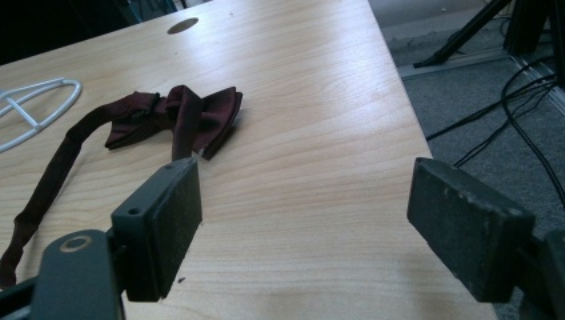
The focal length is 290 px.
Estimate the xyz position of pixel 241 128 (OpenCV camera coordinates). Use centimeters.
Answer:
(-2.9, -2.2, 20.7)

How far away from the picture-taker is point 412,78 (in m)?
1.184

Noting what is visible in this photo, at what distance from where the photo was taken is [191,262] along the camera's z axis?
0.144 m

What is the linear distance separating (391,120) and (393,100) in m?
0.019

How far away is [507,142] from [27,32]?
175.7cm

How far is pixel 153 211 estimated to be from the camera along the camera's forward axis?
6.9 cm

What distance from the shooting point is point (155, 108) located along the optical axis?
210mm

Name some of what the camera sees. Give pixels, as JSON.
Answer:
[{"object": "bow tie", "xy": [180, 111]}]

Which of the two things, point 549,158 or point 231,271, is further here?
point 549,158

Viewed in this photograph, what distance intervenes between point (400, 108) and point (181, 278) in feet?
0.505

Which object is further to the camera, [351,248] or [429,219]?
[351,248]

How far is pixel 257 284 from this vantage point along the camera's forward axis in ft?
0.418

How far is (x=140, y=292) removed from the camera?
0.069m

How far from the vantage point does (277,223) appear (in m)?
0.146

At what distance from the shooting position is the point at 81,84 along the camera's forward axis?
36.6 centimetres

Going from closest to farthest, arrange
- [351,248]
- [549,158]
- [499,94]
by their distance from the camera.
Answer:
[351,248], [549,158], [499,94]

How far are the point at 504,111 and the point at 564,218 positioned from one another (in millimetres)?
394

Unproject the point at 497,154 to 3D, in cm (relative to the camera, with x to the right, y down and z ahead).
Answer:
(63.3, -1.7, 84.3)
